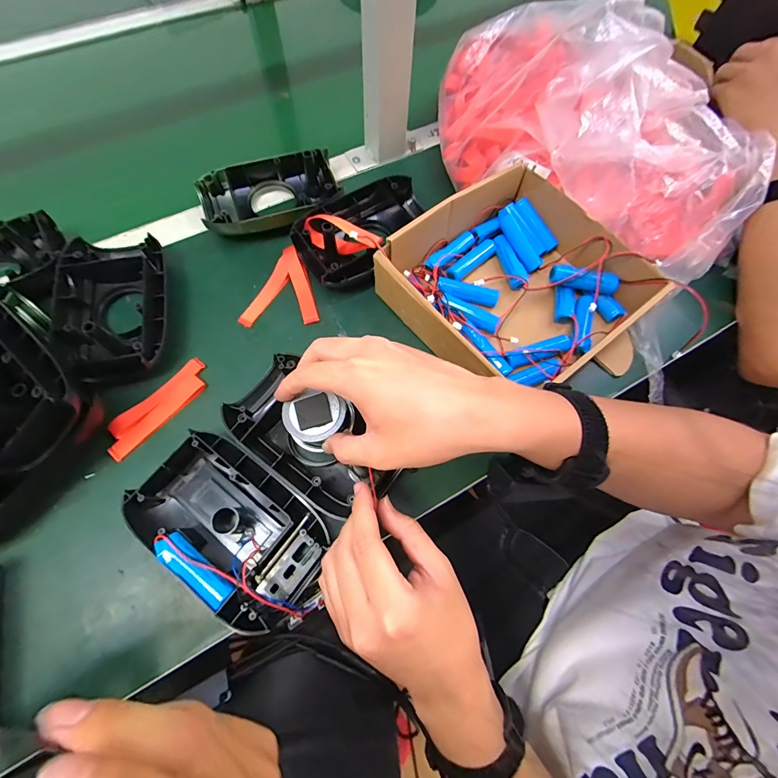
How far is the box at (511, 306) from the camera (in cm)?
37.6
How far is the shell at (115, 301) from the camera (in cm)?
37.3
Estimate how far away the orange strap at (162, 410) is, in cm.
35.5
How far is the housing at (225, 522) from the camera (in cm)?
29.9
